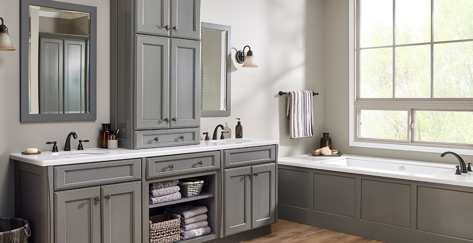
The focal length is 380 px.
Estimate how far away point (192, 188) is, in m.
3.162
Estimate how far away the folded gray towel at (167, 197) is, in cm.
297.1
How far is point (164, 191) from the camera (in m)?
2.953
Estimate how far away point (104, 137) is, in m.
3.010
